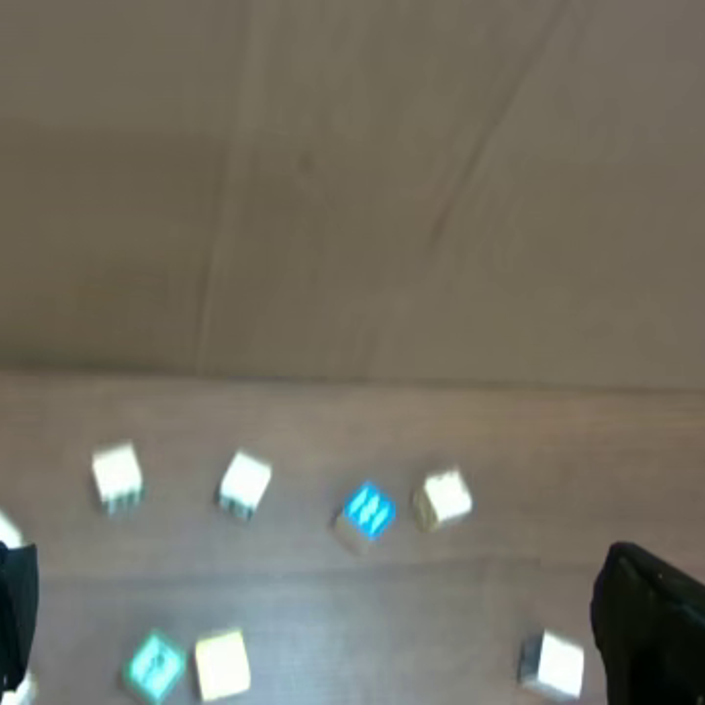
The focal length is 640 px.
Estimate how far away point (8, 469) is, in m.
0.47
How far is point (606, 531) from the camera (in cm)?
53.4
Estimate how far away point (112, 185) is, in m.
0.36
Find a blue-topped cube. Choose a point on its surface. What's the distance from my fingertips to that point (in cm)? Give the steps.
Where the fingertips would meet: at (285, 579), depth ≈ 9.5 cm
Blue-topped cube: at (365, 517), depth ≈ 46.7 cm
Ahead = object depth − fingertip depth = 46.7 − 9.5 = 37.2 cm
Right of the fingertips ≈ 5.5 cm
Down from the fingertips ≈ 8.6 cm
Straight-line distance = √(ahead² + right² + down²) = √(37.2² + 5.5² + 8.6²) = 38.6 cm
